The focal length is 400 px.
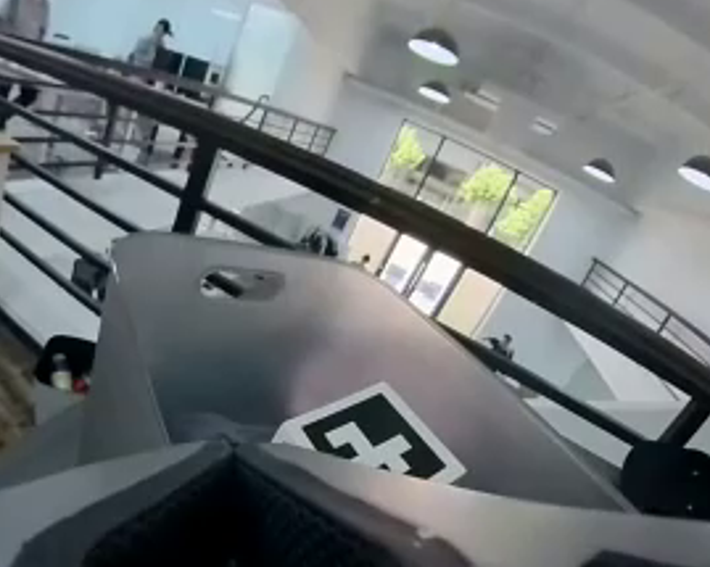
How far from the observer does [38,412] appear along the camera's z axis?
2.810 feet

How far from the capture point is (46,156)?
2182 mm

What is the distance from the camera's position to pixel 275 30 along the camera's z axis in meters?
4.393

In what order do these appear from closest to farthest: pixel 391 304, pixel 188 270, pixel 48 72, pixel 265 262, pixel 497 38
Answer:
1. pixel 188 270
2. pixel 265 262
3. pixel 391 304
4. pixel 48 72
5. pixel 497 38

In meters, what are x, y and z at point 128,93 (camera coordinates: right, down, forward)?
(-0.597, -0.529, 0.888)

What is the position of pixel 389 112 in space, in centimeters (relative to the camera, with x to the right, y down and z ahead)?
(65.2, -276.1, 630.2)

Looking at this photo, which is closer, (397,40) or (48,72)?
(48,72)

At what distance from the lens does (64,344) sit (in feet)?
3.079

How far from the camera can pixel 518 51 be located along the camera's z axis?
532.4cm

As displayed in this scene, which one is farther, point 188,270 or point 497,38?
point 497,38

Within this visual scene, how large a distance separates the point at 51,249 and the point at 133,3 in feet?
15.475

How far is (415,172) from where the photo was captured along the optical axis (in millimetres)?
6594

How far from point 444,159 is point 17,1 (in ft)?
20.068

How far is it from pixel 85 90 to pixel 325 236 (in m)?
6.950

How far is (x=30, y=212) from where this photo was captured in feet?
3.595

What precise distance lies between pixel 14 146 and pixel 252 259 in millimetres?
1035

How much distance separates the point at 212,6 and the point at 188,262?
212.26 inches

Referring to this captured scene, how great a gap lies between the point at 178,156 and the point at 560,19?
15.767 ft

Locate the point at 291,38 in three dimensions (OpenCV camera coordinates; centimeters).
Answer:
(-63.6, -303.9, 438.5)

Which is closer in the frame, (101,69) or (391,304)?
(391,304)

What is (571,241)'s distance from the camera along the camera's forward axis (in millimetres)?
6965

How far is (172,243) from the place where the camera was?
0.248 meters

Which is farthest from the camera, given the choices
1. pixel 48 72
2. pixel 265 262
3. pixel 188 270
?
pixel 48 72
